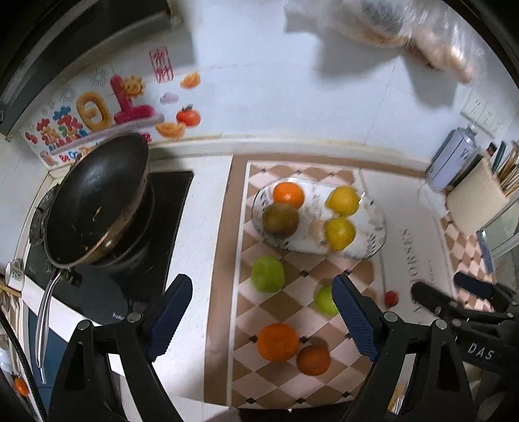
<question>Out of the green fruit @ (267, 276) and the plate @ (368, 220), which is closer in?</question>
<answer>The green fruit</answer>
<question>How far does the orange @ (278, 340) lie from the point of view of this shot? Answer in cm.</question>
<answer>25.1 cm</answer>
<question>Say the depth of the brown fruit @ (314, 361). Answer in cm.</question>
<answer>23.3 cm</answer>
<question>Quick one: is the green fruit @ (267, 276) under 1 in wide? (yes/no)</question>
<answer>No</answer>
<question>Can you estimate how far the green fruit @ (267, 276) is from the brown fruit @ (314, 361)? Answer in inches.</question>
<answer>6.1 in</answer>
